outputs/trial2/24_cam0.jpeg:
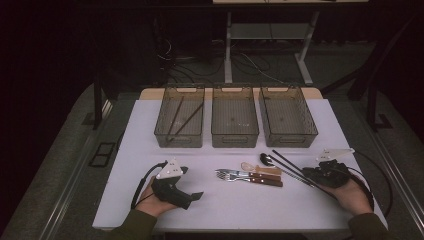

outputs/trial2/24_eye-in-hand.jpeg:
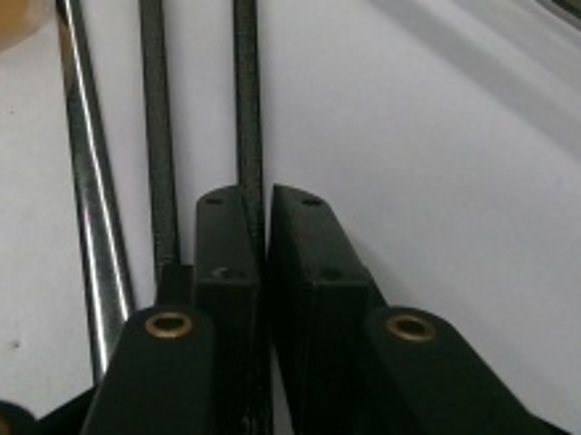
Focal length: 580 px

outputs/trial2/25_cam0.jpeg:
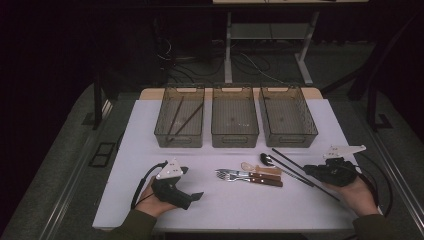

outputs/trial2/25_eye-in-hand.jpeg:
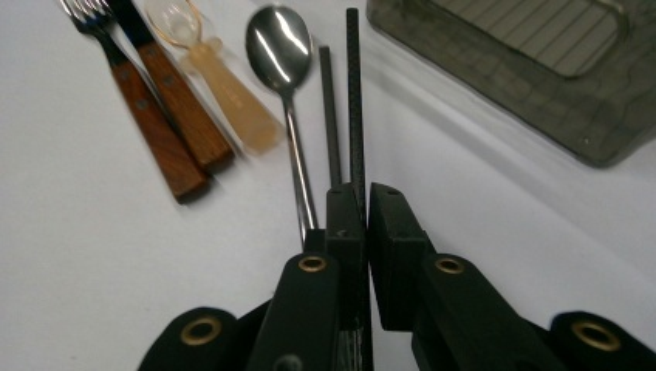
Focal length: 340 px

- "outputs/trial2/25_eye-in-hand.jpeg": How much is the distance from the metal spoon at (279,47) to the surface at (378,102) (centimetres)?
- Straight-line distance, the metal spoon at (279,47) to the surface at (378,102): 6.0 cm.
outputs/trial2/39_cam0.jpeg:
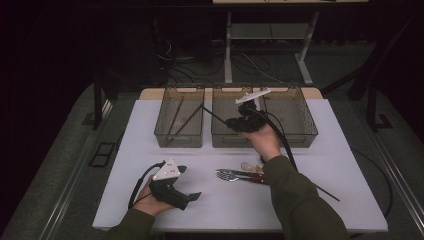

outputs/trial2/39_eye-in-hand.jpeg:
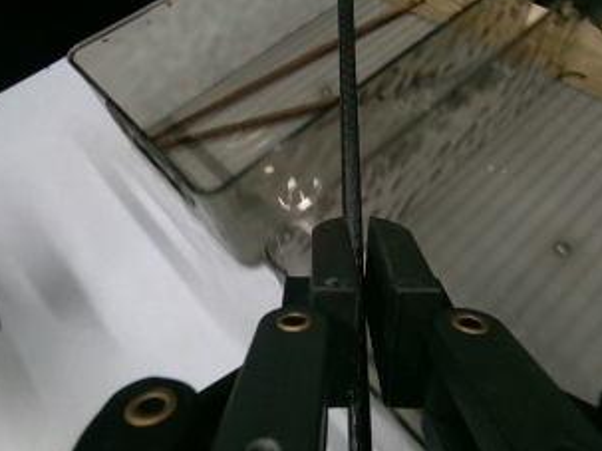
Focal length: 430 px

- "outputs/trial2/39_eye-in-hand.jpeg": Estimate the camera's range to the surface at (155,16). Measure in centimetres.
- The photo places the surface at (155,16) at a depth of 27.8 cm.
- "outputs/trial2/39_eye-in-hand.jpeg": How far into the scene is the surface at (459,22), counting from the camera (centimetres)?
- The depth of the surface at (459,22) is 22.7 cm.
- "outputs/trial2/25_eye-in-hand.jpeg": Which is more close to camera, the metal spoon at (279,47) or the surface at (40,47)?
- The metal spoon at (279,47) and the surface at (40,47) differ in depth, and the closer of them is the metal spoon at (279,47).
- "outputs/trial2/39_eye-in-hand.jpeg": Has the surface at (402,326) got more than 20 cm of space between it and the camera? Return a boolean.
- False
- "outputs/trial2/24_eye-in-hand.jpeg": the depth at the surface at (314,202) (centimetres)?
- The photo places the surface at (314,202) at a depth of 9.5 cm.
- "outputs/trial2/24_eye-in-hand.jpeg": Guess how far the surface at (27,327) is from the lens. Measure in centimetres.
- From the lens, the surface at (27,327) is about 9.9 cm away.
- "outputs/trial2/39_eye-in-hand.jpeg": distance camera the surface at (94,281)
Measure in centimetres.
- From the lens, the surface at (94,281) is about 26.3 cm away.
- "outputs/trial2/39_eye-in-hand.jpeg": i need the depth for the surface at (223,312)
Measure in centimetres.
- The camera's distance to the surface at (223,312) comes out to 23.9 cm.
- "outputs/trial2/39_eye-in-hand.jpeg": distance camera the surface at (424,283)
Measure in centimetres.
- The surface at (424,283) has a depth from the camera of 7.2 cm.
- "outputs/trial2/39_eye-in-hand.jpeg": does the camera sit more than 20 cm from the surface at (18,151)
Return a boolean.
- True
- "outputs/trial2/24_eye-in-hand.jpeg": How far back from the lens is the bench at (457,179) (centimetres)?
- The estimated depth of the bench at (457,179) from the camera is 12.4 cm.
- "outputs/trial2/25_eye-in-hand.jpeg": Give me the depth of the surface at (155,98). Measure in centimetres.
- Measured from the camera, the surface at (155,98) is 17.4 cm away.
